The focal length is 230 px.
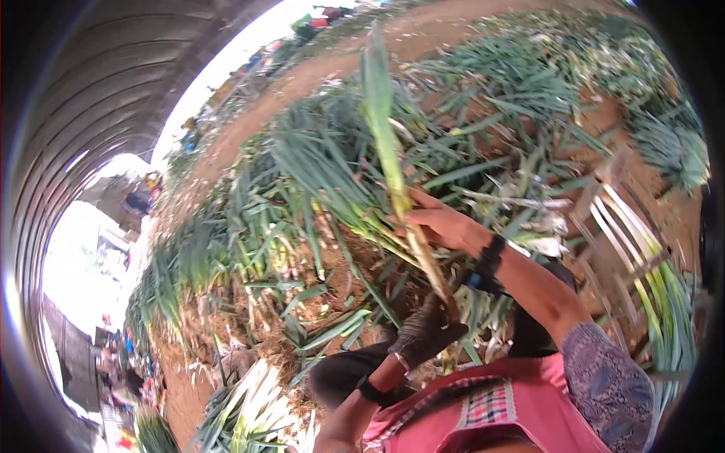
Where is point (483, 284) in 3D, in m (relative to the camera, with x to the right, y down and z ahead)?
(0.190, 0.077, 0.330)

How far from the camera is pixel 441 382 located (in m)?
0.375

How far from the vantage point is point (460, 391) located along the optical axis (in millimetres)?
333

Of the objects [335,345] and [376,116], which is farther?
[335,345]

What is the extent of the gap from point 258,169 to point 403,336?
1227 millimetres

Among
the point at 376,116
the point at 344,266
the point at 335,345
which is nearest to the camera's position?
the point at 376,116

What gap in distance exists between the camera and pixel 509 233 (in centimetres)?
64.2

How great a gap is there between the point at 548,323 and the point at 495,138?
3.111 feet

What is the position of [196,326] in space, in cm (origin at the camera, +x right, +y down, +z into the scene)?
(-111.5, 60.2, 115.8)

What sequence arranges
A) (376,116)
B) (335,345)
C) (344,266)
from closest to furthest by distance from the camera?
1. (376,116)
2. (335,345)
3. (344,266)

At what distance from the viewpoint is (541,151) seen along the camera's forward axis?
0.735m

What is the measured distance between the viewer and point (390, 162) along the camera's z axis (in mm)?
400

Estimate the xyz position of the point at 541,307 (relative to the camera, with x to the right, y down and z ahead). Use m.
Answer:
(0.255, 0.102, 0.250)

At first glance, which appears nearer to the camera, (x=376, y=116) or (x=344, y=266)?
(x=376, y=116)

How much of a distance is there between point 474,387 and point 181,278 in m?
1.873

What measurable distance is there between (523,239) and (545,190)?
236mm

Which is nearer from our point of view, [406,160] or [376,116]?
[376,116]

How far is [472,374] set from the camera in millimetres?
364

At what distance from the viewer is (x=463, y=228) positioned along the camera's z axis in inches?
12.77

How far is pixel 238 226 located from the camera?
45.43 inches

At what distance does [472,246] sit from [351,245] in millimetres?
712

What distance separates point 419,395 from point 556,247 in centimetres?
62.1

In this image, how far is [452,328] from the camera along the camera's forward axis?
1.085 ft
